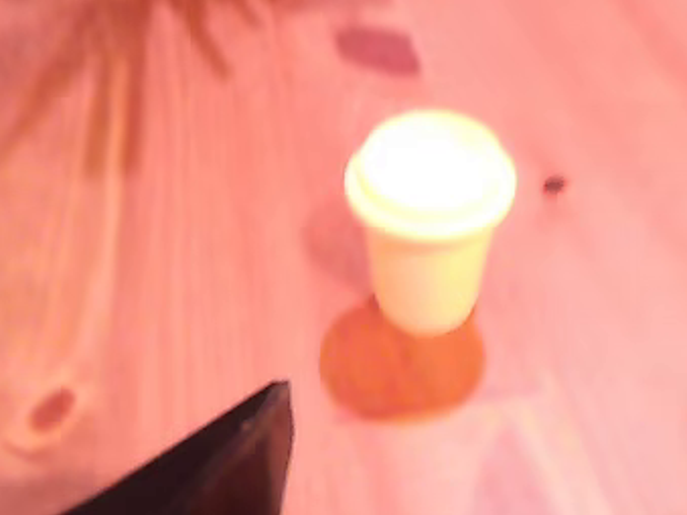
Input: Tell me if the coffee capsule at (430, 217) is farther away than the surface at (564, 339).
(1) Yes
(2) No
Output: (2) No
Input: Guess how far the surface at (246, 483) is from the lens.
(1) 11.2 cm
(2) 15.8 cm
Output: (1) 11.2 cm
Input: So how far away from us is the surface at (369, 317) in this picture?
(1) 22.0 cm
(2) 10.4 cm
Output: (1) 22.0 cm
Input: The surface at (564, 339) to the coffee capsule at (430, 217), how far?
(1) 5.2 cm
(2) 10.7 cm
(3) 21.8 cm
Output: (1) 5.2 cm
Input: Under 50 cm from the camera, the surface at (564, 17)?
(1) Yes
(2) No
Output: (1) Yes
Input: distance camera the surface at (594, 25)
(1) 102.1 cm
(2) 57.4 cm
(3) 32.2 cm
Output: (3) 32.2 cm
